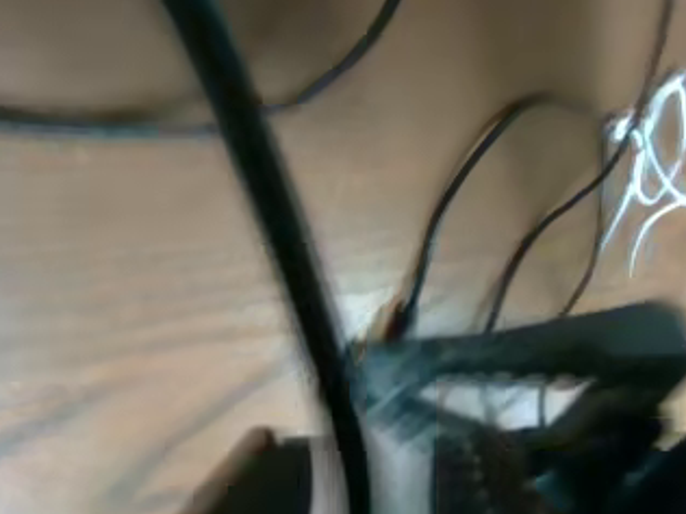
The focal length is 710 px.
<question>Tell which is farther away: point (367,280) or point (70,246).</question>
<answer>point (367,280)</answer>
<question>Say the depth of point (57,50). [cm]</question>
<answer>approx. 17.2 cm</answer>
<question>I need to know if point (500,213) is closer than 25 cm to the camera.</question>
<answer>no</answer>
<question>Give me the difference in range between point (489,118) and point (420,423), the first being farther. [cm]</question>
<answer>approx. 17.5 cm</answer>
<question>Give me the direct distance from point (489,118) to point (3,98). [cm]</question>
<answer>approx. 22.7 cm</answer>
